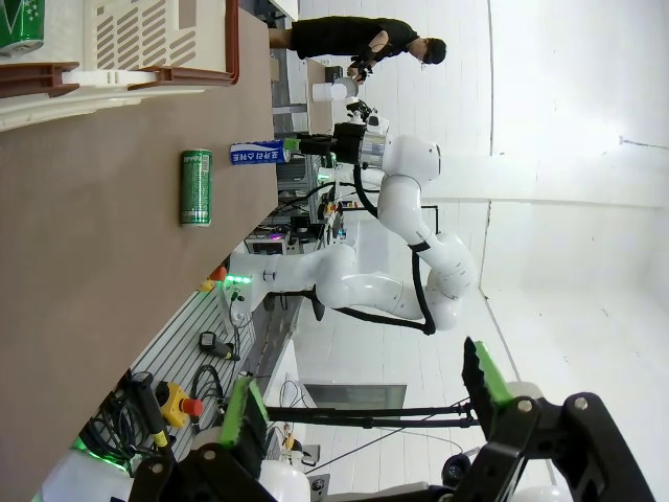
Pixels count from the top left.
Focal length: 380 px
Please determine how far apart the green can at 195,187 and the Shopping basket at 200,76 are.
1.2ft
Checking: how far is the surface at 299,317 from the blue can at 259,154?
12.6ft
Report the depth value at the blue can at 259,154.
2.7ft
